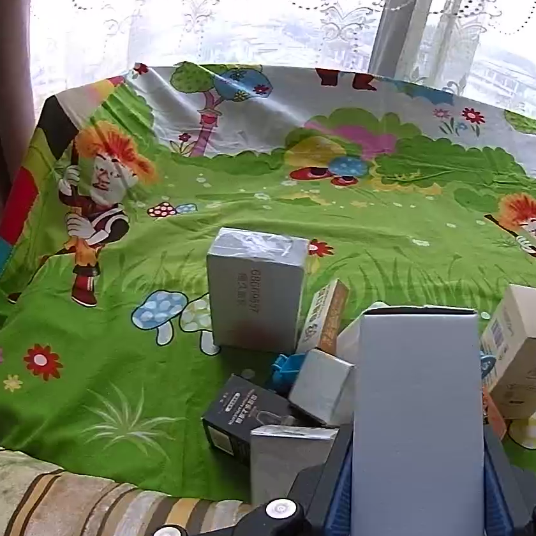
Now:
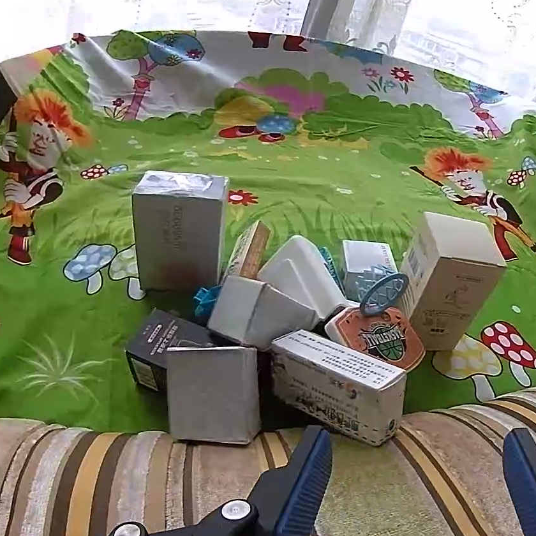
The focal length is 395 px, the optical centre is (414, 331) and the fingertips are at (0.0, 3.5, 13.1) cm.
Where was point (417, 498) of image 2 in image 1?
out of view
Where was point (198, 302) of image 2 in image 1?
[277, 369]
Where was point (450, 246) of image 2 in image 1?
out of view
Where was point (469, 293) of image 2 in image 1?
out of view
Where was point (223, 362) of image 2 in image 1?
[311, 451]
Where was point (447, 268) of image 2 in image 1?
[533, 347]
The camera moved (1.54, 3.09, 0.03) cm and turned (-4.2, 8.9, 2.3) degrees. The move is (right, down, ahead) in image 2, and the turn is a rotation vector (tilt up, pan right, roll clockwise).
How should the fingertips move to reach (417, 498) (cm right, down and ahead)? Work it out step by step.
Same point in image 1: out of view, so can't triangulate
Depth ~ 15.6 cm
Right of the camera ~ 0.1 cm
Down from the camera ~ 7.0 cm
From the fingertips = (right, down, depth) - fingertips = (0.1, 7.0, 15.6) - (0.0, 3.5, 13.1) = (0.1, 3.5, 2.5) cm
If I closed now, would that point be between the fingertips? no
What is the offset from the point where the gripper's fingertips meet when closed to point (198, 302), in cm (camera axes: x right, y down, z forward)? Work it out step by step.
Same point in image 1: (277, 369)
Lens distortion: too large to triangulate
Depth ~ 22.6 cm
Right of the camera ~ -13.9 cm
Down from the camera ~ -1.9 cm
From the fingertips = (right, down, depth) - fingertips = (-13.9, -1.9, 22.6) - (0.0, 3.5, 13.1) = (-13.9, -5.4, 9.5) cm
If I closed now, would that point be between the fingertips? no
